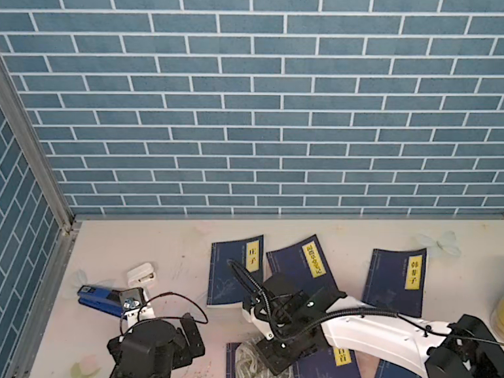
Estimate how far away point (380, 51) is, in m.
0.932
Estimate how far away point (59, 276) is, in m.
1.133
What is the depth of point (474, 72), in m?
0.976
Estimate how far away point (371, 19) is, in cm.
88.6
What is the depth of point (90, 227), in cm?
122.7
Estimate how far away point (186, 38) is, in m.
0.915
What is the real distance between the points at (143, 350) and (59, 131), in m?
0.696
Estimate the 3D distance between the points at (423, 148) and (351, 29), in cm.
33.7
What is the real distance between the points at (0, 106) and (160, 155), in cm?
33.2
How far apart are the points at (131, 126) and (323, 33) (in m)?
0.457
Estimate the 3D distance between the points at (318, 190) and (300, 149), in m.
0.136
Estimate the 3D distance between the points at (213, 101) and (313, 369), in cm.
59.1
